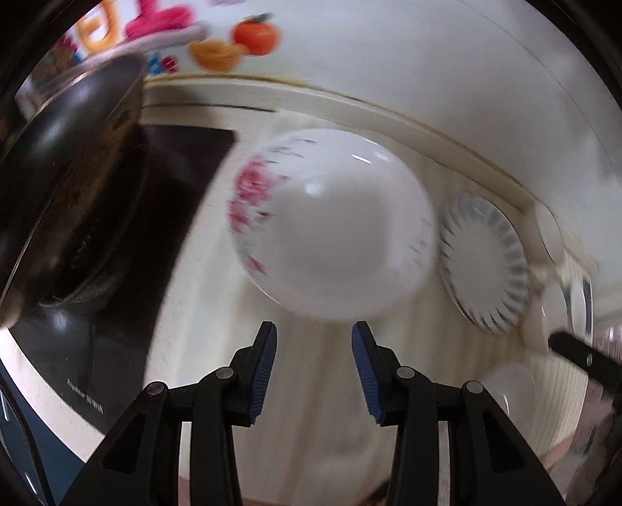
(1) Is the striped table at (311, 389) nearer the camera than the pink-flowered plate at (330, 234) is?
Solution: yes
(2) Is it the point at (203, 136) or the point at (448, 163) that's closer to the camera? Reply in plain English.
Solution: Of the point at (203, 136) and the point at (448, 163), the lower depth value goes to the point at (203, 136).
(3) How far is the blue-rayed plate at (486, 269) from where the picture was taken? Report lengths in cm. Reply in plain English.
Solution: From the lens, the blue-rayed plate at (486, 269) is about 28.6 centimetres away.
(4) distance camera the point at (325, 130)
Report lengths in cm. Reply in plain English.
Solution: The camera's distance to the point at (325, 130) comes out to 26.4 centimetres.
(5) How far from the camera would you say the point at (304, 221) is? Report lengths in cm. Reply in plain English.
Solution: Along the camera's viewing axis, the point at (304, 221) is 26.3 centimetres out.
